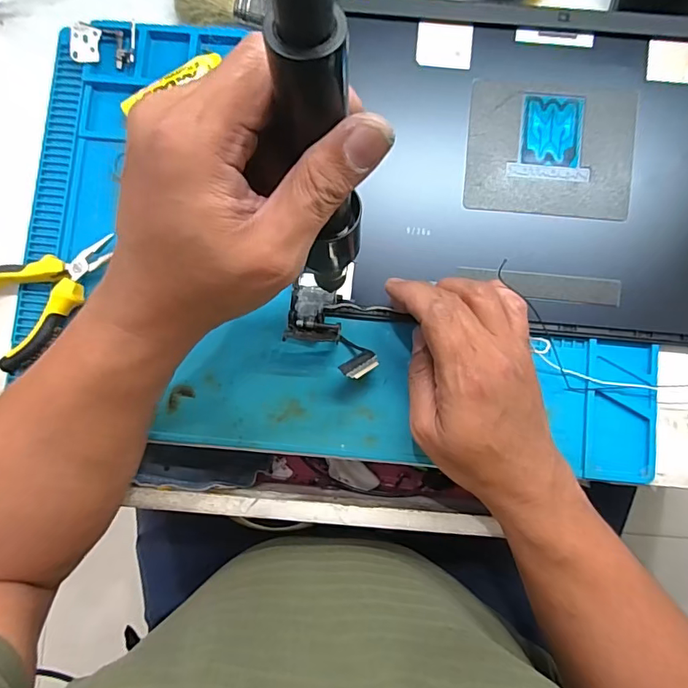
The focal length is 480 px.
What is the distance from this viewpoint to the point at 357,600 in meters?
0.306

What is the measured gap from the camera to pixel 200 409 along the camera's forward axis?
0.359 m

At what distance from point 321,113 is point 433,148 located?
208 millimetres

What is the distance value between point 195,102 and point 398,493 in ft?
1.134

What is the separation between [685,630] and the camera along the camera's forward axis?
0.305 metres

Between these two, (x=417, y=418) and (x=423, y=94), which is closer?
(x=417, y=418)

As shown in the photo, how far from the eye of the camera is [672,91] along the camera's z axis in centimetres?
36.3

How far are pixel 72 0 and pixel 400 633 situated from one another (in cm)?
53.8

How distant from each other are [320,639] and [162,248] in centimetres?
22.8

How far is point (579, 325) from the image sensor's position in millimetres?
350

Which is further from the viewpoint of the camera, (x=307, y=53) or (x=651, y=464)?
(x=651, y=464)

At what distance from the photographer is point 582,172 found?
0.359m

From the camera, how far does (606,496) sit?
52.9 cm

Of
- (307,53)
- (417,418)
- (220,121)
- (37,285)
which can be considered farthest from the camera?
(37,285)

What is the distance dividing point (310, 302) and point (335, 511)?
0.530ft

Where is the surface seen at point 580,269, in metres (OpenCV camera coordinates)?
(0.175, -0.054, 0.356)

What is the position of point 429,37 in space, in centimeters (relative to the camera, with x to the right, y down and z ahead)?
(6.5, -22.9, 37.2)

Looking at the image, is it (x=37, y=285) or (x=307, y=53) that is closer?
(x=307, y=53)

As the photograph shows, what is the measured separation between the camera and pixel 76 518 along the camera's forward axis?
27.8 cm

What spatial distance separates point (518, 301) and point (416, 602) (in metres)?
0.207

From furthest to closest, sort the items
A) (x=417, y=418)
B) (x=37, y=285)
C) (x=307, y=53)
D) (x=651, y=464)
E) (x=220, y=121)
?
(x=37, y=285) > (x=651, y=464) > (x=417, y=418) > (x=220, y=121) > (x=307, y=53)

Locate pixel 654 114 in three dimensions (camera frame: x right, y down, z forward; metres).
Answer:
(0.231, -0.169, 0.362)

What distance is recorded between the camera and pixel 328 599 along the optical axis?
1.000 ft
